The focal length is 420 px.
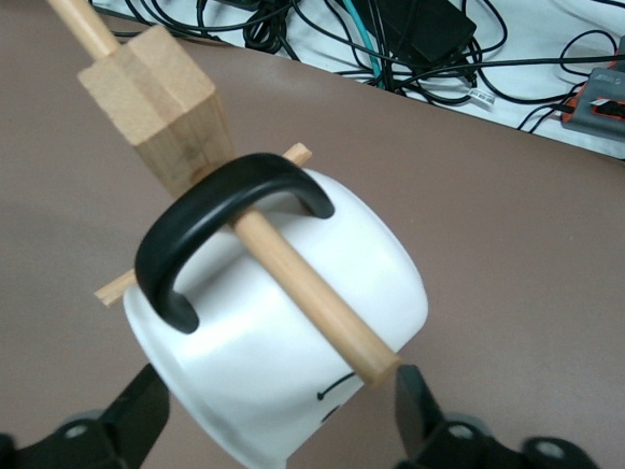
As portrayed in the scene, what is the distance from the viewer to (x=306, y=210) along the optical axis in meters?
0.143

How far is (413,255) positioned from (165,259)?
0.365 meters

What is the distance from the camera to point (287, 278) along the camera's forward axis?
4.21 inches

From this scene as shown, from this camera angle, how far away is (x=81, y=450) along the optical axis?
9.8 centimetres

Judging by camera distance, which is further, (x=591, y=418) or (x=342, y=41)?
(x=342, y=41)

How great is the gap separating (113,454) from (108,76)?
0.289ft

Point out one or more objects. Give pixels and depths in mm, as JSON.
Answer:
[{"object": "black loop handle", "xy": [210, 207], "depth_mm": 113}]

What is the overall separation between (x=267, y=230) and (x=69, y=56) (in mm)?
512

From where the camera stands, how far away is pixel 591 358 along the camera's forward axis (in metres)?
0.428

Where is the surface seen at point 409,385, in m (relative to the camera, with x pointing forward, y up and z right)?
(0.137, -0.049, 0.032)

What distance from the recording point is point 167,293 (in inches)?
4.76

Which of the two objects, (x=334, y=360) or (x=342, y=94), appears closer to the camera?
(x=334, y=360)

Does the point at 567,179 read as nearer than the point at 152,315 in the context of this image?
No

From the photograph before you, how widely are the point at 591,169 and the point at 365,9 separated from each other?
1.064ft

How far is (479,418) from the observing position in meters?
0.407

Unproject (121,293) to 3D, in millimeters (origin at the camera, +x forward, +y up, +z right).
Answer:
(195, -28, -91)

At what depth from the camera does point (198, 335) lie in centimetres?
13.6

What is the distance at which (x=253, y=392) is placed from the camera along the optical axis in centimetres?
13.5
